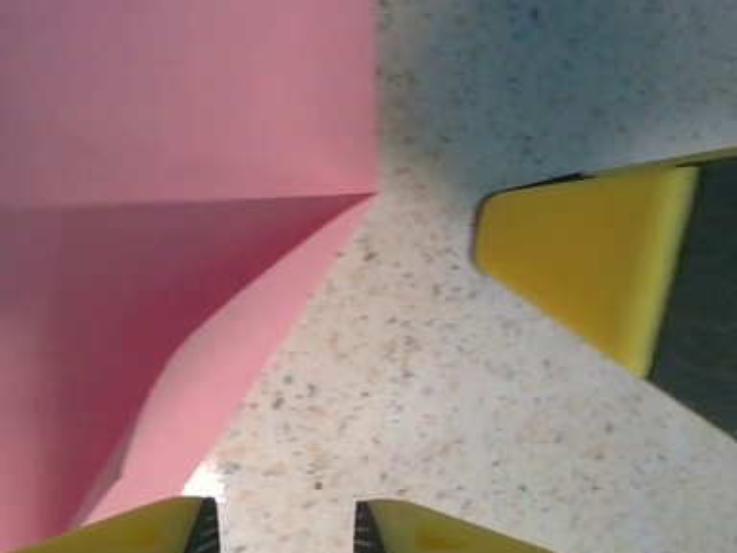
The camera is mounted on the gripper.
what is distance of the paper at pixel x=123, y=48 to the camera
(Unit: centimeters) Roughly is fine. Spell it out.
Fourteen centimetres.

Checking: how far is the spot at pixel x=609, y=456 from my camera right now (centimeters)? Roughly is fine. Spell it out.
Twenty-eight centimetres.

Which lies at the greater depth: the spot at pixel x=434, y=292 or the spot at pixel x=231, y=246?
The spot at pixel x=434, y=292.

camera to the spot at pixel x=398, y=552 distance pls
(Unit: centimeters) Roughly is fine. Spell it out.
Seven centimetres.

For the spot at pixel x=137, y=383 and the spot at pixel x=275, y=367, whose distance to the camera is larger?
The spot at pixel x=275, y=367.

